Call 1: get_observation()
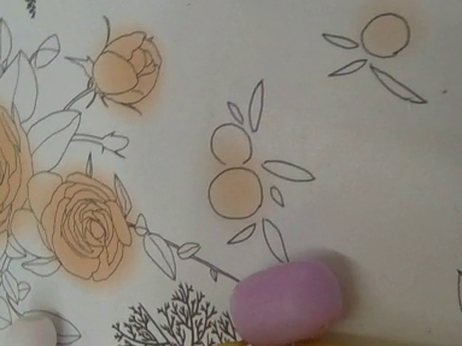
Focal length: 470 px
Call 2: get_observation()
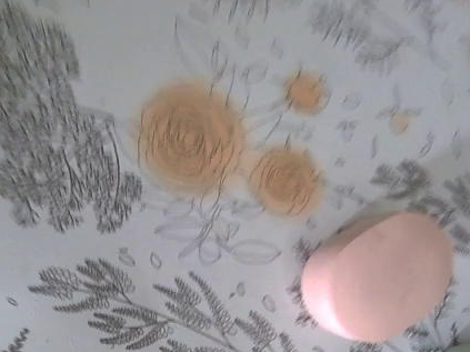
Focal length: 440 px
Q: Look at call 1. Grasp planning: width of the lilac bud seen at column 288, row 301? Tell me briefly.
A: 1.5 centimeters or so.
